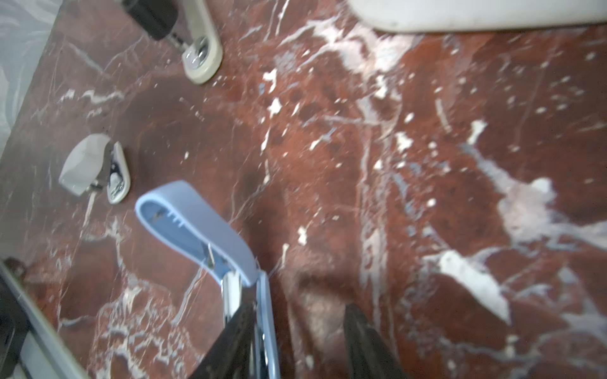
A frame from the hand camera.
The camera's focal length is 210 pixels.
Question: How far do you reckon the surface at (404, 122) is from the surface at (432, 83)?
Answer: ~0.021 m

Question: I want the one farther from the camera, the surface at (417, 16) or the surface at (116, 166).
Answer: the surface at (116, 166)

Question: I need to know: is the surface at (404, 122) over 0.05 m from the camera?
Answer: yes

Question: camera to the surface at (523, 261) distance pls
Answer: ~0.079 m

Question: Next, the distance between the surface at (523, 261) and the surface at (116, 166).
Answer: ~0.287 m

